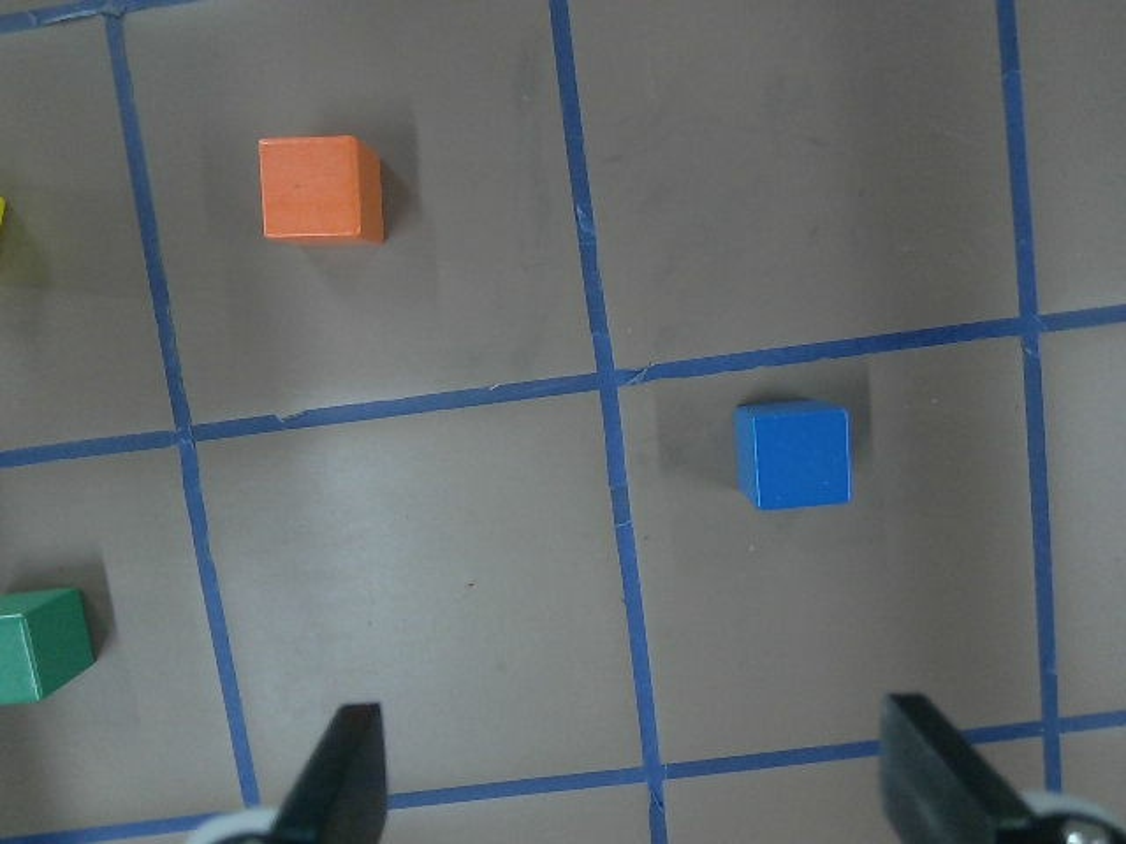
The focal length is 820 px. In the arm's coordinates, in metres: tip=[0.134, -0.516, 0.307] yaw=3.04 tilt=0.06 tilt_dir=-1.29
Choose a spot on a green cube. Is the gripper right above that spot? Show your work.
Green cube: pixel (44, 637)
Where the gripper would land: (601, 491)
Gap right in the picture ≈ -0.308 m
Gap up in the picture ≈ -0.071 m
Picture right, in the arm's axes = (cos(yaw), sin(yaw)) = (cos(3.04), sin(3.04)) = (-0.995, 0.101)
Picture up, in the arm's axes = (-sin(yaw), cos(yaw)) = (-0.101, -0.995)
Move = gap right · picture right + gap up · picture up = -0.308 · (-0.995, 0.101) + (-0.071) · (-0.101, -0.995) = (0.314, 0.040) m
Target = tip + move = (0.134, -0.516) + (0.314, 0.040) = (0.448, -0.476) m
Length of the move = √(0.314² + 0.040²) = 0.317 m
Lined up (within 0.02 m)? 0.317 ≥ 0.02, so no
